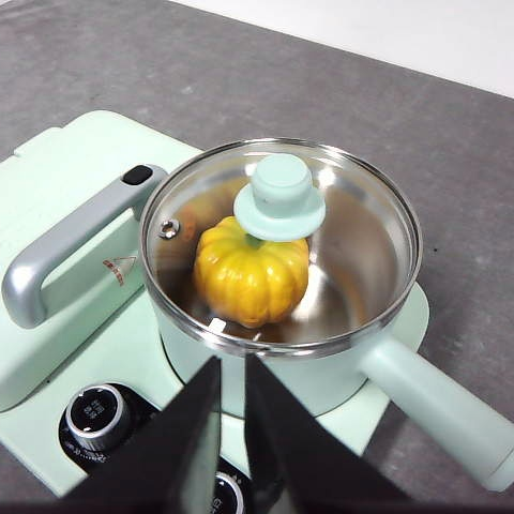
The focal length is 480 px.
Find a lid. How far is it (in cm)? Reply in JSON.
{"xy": [366, 251], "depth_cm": 30.8}
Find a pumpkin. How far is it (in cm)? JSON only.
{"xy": [250, 278], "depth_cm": 30.4}
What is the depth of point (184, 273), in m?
0.32
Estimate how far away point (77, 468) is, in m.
0.28
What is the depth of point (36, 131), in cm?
58.5
